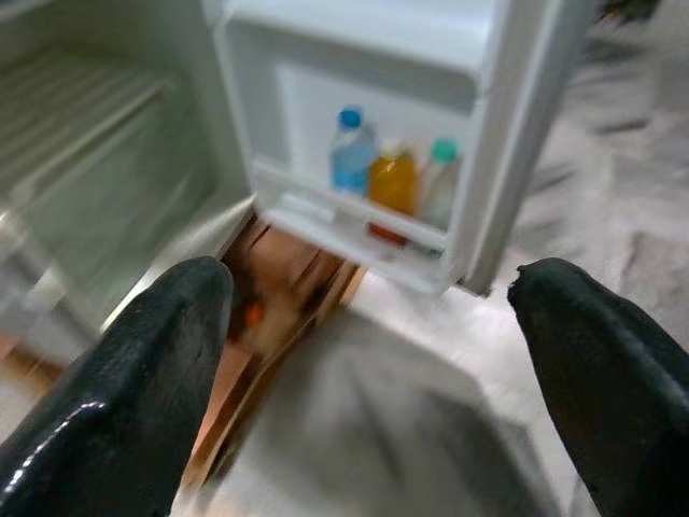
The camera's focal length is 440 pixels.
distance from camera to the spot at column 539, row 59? Somewhere near 14.4 inches.
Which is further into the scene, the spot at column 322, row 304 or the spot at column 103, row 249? Looks like the spot at column 322, row 304.
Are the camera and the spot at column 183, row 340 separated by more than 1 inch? Yep
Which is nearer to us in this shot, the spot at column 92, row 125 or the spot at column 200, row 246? The spot at column 92, row 125, it seems.
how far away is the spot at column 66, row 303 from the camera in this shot Around 18.6 inches.
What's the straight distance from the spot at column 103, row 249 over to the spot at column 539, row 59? Estimated: 20.2 inches.
